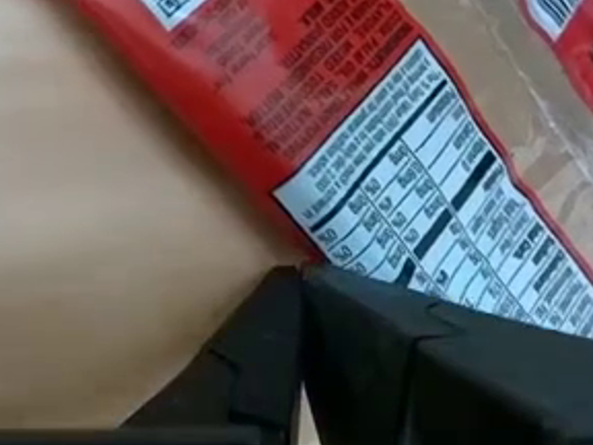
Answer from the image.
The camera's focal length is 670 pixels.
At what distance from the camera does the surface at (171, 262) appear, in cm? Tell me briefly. The distance between the lens and the surface at (171, 262) is 10 cm.
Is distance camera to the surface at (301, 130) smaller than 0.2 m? Yes
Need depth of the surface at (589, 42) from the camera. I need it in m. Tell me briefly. In this image, the depth of the surface at (589, 42) is roughly 0.14 m.
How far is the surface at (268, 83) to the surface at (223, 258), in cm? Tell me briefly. distance from the surface at (268, 83) to the surface at (223, 258) is roughly 3 cm
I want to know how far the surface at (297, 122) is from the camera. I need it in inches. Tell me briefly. Looking through the camera, the surface at (297, 122) is about 4 in away.
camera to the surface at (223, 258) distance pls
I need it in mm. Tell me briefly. From where the picture was taken, the surface at (223, 258) is about 102 mm away.
